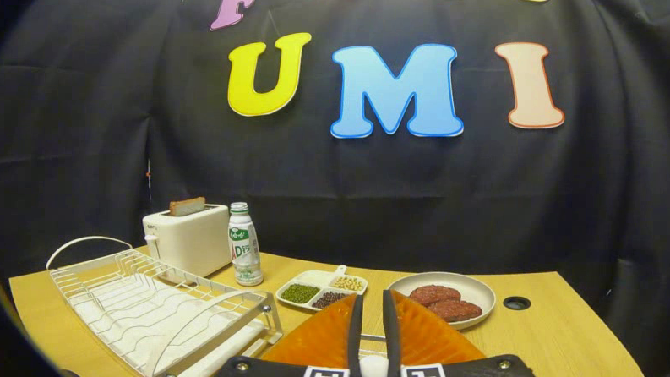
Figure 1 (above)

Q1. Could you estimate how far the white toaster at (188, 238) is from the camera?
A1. 20 inches

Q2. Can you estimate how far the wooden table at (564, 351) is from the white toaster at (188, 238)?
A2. 27 inches

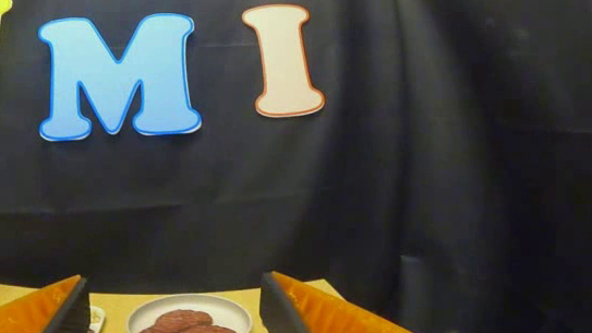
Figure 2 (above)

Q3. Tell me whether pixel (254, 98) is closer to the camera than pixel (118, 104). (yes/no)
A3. No

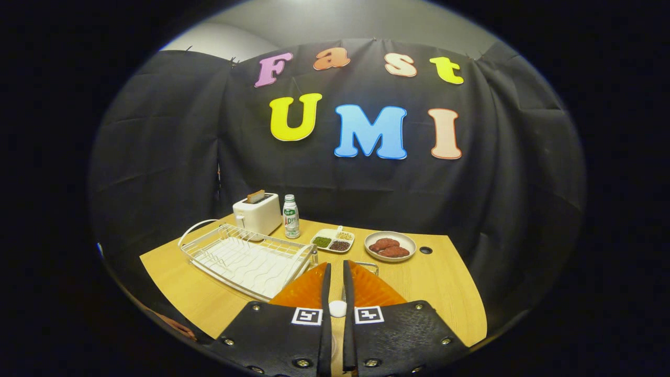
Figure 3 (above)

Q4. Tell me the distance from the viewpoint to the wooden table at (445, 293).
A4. 13 inches

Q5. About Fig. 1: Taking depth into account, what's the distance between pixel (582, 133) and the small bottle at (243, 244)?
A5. 35 inches

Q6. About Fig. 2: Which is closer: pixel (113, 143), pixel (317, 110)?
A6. Pixel (113, 143)

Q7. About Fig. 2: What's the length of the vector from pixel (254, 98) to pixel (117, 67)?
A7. 12 inches

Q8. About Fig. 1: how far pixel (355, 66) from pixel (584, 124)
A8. 26 inches

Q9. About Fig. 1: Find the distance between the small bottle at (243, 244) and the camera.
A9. 21 inches

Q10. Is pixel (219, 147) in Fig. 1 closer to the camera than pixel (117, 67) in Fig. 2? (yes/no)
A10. No

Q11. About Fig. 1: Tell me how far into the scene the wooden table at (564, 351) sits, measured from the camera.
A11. 9 inches

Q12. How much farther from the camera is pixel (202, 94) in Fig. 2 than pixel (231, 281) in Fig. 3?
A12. 16 inches

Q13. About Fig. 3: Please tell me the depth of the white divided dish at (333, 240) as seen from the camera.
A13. 25 inches

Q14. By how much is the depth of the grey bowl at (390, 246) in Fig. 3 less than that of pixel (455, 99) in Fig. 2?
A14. 7 inches

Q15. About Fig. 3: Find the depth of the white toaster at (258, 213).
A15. 23 inches

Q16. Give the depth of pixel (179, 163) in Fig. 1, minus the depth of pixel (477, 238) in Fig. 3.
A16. 8 inches

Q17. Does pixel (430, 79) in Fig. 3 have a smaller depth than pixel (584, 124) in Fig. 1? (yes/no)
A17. No

